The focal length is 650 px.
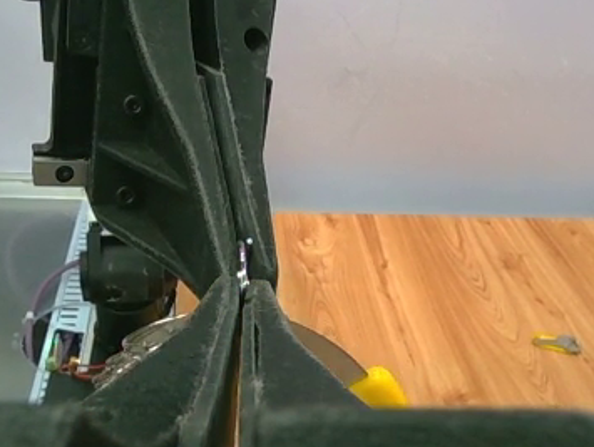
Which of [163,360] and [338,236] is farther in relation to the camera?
[338,236]

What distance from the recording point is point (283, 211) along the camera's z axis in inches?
38.27

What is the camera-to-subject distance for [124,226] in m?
0.205

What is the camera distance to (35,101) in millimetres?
829

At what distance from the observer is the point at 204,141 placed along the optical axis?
174mm

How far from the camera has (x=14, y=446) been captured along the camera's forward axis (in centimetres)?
3.2

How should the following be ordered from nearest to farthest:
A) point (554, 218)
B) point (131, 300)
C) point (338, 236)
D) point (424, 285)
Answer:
point (131, 300) < point (424, 285) < point (338, 236) < point (554, 218)

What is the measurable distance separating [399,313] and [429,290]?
0.207 ft

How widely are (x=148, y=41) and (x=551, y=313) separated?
71.9 cm

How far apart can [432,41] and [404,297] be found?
334mm

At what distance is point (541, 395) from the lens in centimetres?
68.3

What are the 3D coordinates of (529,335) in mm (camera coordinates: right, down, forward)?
(265, 128, 755)

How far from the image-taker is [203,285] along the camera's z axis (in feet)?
0.568

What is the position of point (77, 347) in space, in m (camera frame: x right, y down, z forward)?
(-0.225, 0.127, 0.659)

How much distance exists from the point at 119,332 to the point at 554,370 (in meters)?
0.463

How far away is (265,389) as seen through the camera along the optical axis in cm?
8.5

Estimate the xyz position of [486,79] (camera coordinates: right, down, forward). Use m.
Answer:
(0.256, -0.196, 0.889)

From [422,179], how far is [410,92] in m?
0.145

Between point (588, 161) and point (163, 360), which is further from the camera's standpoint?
point (588, 161)

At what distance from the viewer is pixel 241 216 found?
0.168m

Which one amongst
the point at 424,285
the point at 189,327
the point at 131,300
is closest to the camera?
the point at 189,327

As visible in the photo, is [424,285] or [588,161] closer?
[424,285]

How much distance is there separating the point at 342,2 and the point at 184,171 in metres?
0.680
